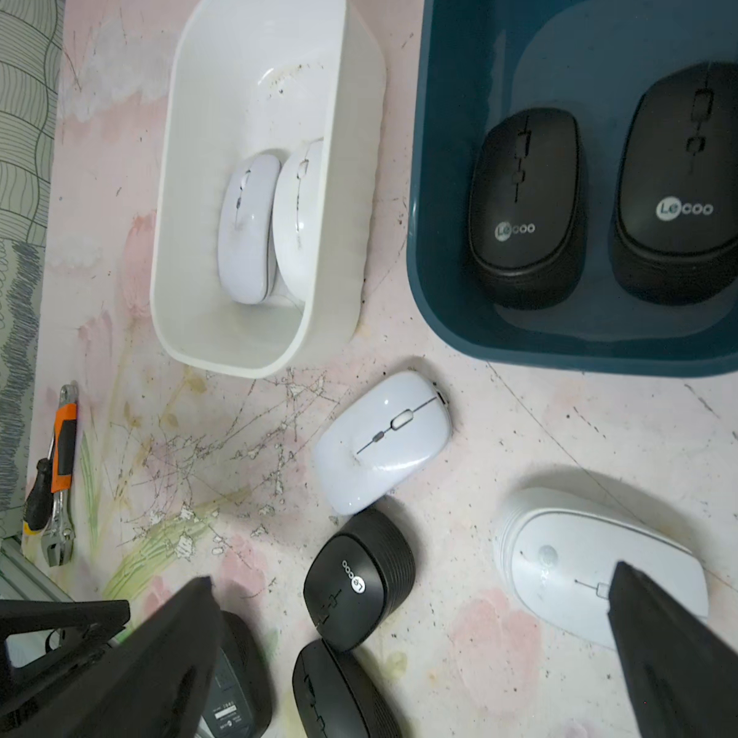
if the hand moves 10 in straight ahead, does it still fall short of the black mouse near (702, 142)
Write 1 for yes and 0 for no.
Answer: 0
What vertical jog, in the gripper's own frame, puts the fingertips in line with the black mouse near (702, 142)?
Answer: up 3.4 in
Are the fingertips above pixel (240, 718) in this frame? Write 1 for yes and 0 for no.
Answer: 1
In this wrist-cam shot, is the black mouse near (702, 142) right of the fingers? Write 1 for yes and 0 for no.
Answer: 1
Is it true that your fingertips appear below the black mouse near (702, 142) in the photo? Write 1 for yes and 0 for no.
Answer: 1
